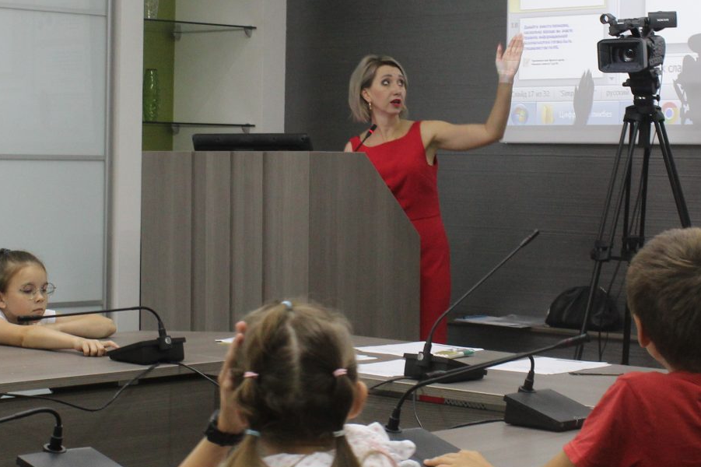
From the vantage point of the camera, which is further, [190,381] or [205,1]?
[205,1]

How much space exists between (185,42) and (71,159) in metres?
1.13

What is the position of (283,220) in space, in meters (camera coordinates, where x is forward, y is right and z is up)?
(4.91, -0.24, 0.05)

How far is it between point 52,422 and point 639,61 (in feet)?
7.54

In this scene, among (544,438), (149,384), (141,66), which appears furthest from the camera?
(141,66)

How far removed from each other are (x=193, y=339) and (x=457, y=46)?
2.37m

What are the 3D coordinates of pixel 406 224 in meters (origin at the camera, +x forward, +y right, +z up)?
(5.09, 0.21, 0.03)

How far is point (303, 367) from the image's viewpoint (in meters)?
1.55

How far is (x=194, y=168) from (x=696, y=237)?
3.27 meters

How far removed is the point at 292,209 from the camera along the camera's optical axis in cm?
489

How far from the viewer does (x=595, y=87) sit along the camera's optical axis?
508 centimetres

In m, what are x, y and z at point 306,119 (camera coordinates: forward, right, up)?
(6.36, -0.20, 0.53)

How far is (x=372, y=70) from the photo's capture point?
5224 millimetres

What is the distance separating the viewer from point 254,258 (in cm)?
497

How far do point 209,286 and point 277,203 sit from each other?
0.41 meters

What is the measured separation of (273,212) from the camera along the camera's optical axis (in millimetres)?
4926

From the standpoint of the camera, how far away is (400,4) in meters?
5.94

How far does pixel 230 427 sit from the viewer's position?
1624 millimetres

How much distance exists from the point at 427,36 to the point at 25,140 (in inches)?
69.0

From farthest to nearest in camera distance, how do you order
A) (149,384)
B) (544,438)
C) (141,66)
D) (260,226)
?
(141,66) > (260,226) > (149,384) > (544,438)

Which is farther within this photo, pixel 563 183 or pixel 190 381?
pixel 563 183

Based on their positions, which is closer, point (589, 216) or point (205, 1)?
point (589, 216)

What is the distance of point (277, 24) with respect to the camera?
21.0 ft
